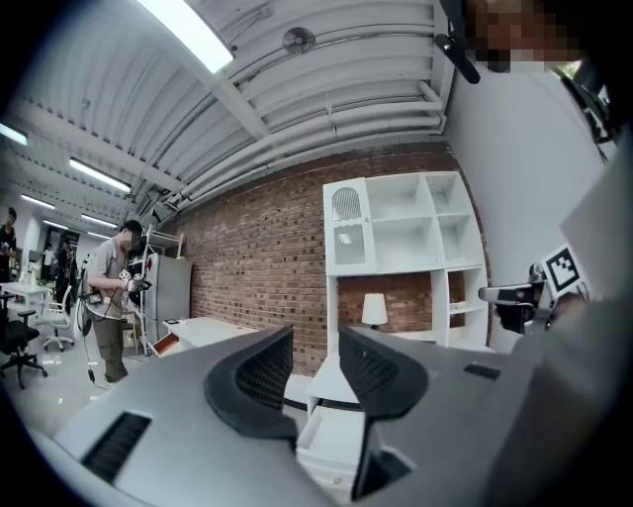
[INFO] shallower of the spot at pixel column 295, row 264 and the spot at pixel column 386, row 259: the spot at pixel column 386, row 259
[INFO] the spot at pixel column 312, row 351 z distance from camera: 116 centimetres
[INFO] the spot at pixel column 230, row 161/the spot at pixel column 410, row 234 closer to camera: the spot at pixel column 410, row 234
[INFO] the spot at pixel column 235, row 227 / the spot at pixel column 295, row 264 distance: 100 centimetres
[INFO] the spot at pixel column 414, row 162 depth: 115 centimetres
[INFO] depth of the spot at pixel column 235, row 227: 176 centimetres
